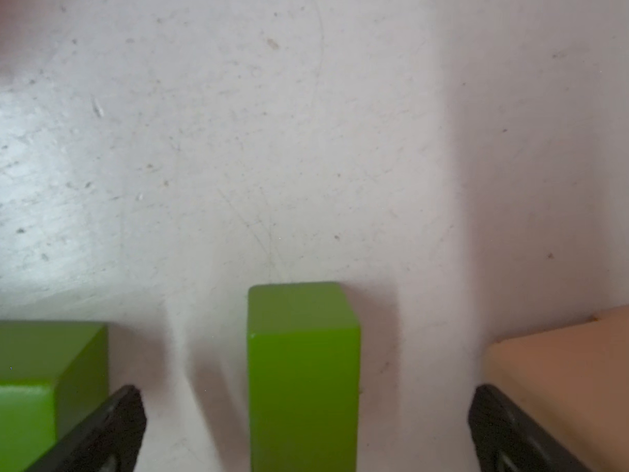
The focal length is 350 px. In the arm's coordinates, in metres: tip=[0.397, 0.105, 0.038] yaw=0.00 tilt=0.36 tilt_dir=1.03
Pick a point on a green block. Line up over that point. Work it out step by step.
Green block: pixel (302, 380)
Spot straight below the gripper: (313, 405)
Gap right in the image ≈ -0.003 m
Gap up in the image ≈ 0.008 m
Image right, in the arm's axes = (cos(yaw), sin(yaw)) = (cos(0.00), sin(0.00)) = (1.000, 0.000)
Image up, in the arm's axes = (-sin(yaw), cos(yaw)) = (0.000, 1.000)
Move = gap right * image right + gap up * image up = -0.003 * (1.000, 0.000) + 0.008 * (0.000, 1.000) = (-0.003, 0.008) m
Target = tip + move = (0.397, 0.105) + (-0.003, 0.008) = (0.394, 0.113) m
Length of the move = sqrt((-0.003)^2 + 0.008^2) = 0.009 m
Lined up to begin with (within 0.02 m)? 0.009 < 0.02, so yes
